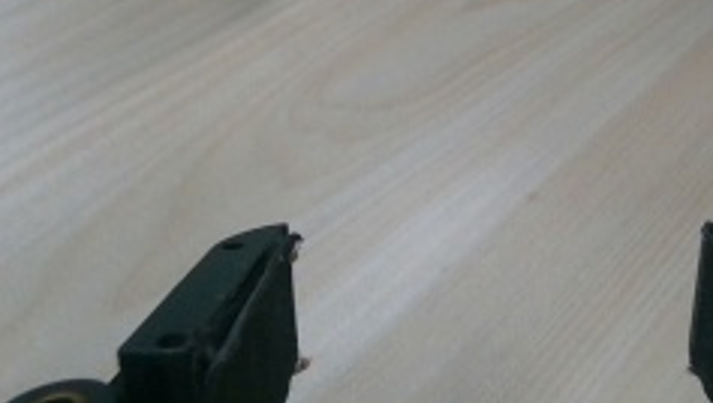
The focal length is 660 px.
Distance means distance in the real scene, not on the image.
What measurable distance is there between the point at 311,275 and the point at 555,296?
6.8cm

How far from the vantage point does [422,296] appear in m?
0.177

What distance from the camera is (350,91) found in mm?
218

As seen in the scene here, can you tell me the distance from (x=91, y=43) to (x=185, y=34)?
0.029 m

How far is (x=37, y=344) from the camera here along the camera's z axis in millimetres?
170

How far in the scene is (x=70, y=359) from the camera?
16.7 cm

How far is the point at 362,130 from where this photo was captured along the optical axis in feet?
0.684

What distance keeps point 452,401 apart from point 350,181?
7.2 centimetres

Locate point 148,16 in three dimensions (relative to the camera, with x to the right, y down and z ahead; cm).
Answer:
(-6.9, -6.3, 23.5)

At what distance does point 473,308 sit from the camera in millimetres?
175

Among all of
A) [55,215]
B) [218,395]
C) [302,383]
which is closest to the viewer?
[218,395]

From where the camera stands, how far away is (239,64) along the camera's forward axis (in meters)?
0.223

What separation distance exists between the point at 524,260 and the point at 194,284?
123 mm

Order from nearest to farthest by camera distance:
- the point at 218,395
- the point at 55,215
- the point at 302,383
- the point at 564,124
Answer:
the point at 218,395 → the point at 302,383 → the point at 55,215 → the point at 564,124

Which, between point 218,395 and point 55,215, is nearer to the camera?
point 218,395

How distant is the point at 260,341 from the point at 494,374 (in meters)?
0.100

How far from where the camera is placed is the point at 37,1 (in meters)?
0.237

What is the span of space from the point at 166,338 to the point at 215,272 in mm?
15

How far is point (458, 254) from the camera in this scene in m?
0.185

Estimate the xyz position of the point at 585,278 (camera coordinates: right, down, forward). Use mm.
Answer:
(66, 22, 180)

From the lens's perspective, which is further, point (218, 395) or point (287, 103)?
point (287, 103)

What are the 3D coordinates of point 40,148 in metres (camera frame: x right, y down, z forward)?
(-0.090, -0.015, 0.203)
